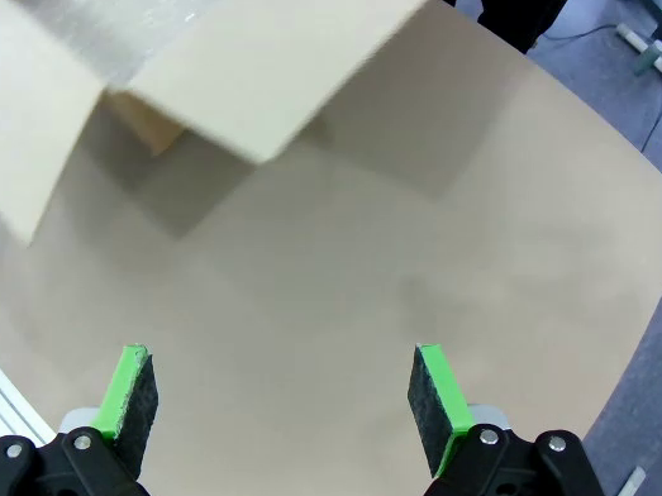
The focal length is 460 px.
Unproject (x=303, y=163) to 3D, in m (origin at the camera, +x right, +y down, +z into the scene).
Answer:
(-0.025, -0.076, 0.407)

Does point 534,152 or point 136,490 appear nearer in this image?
point 136,490

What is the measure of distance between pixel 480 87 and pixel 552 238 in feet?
0.539

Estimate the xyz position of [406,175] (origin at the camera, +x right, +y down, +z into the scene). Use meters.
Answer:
(0.069, -0.065, 0.407)

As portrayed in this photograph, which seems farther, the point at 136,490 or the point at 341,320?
the point at 341,320

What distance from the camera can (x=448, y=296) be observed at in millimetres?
389

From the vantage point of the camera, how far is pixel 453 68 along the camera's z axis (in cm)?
42.7

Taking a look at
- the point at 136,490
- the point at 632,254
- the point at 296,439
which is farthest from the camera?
the point at 632,254

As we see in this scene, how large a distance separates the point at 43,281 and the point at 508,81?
50.9cm

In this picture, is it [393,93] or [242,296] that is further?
[393,93]

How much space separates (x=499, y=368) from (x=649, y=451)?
54.66 inches

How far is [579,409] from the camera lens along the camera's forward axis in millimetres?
372

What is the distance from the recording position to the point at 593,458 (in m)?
1.189

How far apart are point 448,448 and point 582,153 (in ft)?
1.361

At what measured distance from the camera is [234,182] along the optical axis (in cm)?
40.4

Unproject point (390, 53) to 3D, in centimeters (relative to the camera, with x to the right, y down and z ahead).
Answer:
(6.1, -19.4, 42.7)

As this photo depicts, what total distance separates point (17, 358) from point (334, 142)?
382 millimetres

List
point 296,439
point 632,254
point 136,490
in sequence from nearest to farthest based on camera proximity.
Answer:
point 136,490
point 296,439
point 632,254

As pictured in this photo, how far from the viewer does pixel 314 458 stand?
0.365m

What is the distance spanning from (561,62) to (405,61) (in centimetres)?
136.8

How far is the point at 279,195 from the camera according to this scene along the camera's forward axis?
402 millimetres

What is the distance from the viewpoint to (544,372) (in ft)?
1.240

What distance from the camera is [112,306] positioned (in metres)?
0.384
